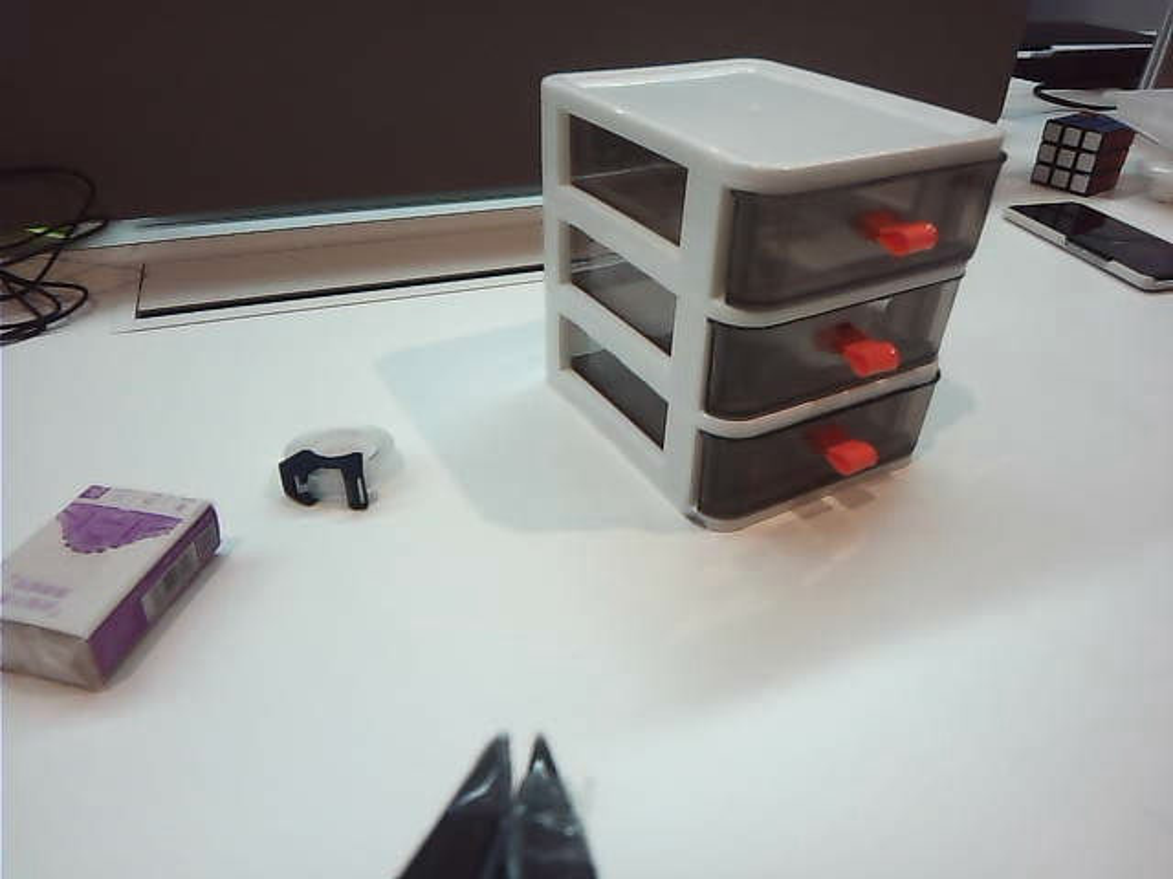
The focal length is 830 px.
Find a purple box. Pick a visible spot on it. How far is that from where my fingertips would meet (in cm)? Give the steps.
Where the fingertips would meet: at (520, 775), depth: about 9.5 cm
Purple box: at (103, 579), depth: about 28.9 cm
Forward = object depth - fingertip depth = 28.9 - 9.5 = 19.4 cm
Right of the fingertips: about -16.3 cm
Down from the fingertips: about 1.0 cm
Straight-line distance = sqrt(forward^2 + right^2 + down^2) = sqrt(19.4^2 + (-16.3)^2 + 1.0^2) = 25.4 cm
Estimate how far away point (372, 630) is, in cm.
30.8
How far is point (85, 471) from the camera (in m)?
0.39
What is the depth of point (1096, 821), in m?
0.25
